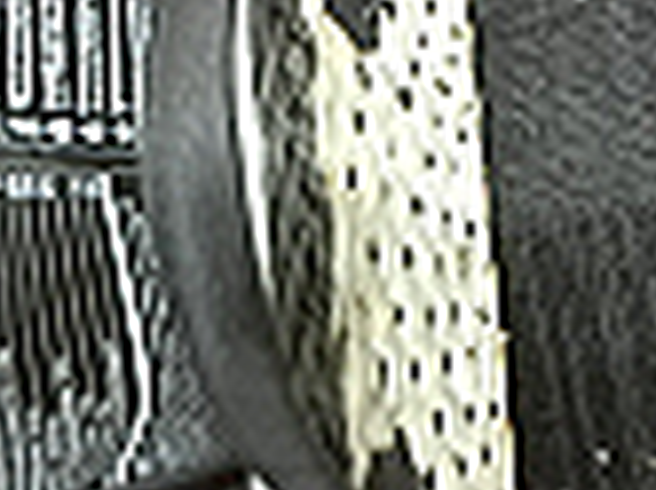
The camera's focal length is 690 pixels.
far object the surface at [51, 233] vs the surface at [407, 19] - The surface at [407, 19].
far object the surface at [486, 146] vs the surface at [90, 422] - The surface at [486, 146].
far object the surface at [644, 225] vs the surface at [114, 422] - The surface at [644, 225].
depth reading for the surface at [59, 90] - 0.167 metres.
straight-line distance the surface at [644, 225] to the surface at [90, 422] - 0.212 metres.
